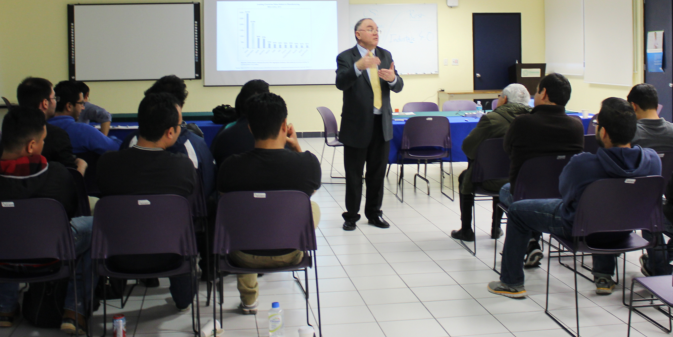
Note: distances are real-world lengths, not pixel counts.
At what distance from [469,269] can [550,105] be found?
3.67 feet

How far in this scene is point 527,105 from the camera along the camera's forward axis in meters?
4.57

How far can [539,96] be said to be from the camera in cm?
373

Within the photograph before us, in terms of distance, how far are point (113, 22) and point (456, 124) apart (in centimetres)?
645

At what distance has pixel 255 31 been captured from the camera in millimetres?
10271

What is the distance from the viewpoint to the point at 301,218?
8.93 feet

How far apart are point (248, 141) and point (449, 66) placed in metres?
8.15

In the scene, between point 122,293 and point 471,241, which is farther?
point 471,241

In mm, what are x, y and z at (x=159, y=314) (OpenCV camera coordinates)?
(-923, 756, 3224)

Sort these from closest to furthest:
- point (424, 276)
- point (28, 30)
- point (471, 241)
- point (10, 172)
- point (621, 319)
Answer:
1. point (10, 172)
2. point (621, 319)
3. point (424, 276)
4. point (471, 241)
5. point (28, 30)

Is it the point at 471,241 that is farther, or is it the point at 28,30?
the point at 28,30

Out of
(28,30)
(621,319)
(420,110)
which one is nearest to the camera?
(621,319)

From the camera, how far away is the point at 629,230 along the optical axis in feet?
10.1

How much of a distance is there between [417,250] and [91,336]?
2.31m

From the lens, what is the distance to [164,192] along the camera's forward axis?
9.02 ft

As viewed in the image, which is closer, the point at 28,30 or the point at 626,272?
the point at 626,272

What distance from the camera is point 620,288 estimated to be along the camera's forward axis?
11.8ft

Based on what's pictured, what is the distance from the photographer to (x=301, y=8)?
10305 mm

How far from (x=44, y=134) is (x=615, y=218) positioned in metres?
2.65

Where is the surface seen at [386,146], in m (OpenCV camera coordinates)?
(0.38, -0.17, 4.85)

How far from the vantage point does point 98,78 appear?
397 inches

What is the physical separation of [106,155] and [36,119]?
1.25ft

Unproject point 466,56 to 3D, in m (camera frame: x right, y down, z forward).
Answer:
(2.30, -1.99, 11.06)
